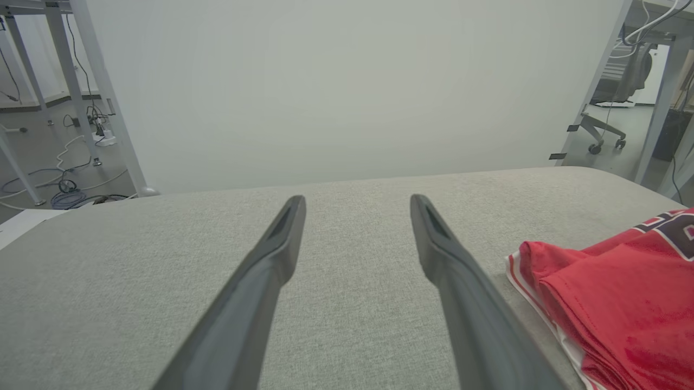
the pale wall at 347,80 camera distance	59 centimeters
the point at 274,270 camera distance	7 centimeters
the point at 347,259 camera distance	28 centimeters
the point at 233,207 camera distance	37 centimeters
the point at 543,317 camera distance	23 centimeters
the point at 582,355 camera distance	20 centimeters
